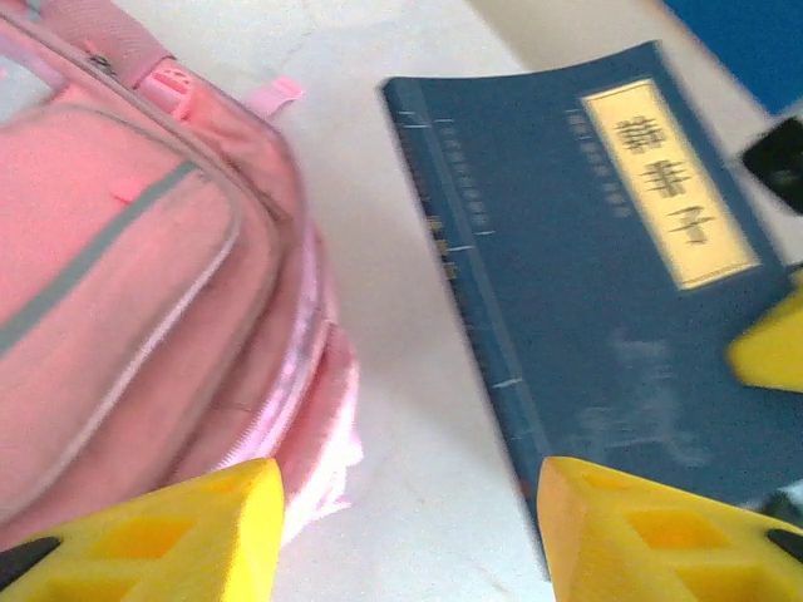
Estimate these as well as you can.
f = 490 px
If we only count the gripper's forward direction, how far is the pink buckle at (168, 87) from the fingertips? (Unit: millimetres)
291 mm or so.
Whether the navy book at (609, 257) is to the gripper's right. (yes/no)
yes
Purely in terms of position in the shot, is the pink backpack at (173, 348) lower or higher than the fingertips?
The pink backpack at (173, 348) is higher in the shot.
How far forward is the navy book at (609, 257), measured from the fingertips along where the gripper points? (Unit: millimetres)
Approx. 110 mm.
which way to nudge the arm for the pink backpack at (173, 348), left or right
Confirmed: left.
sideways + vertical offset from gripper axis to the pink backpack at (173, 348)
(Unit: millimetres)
You'd move 119 mm left and 61 mm down.
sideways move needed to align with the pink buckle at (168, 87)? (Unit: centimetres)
For the pink buckle at (168, 87): 16.4 cm left.
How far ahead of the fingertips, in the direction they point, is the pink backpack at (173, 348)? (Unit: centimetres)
14.1 cm.
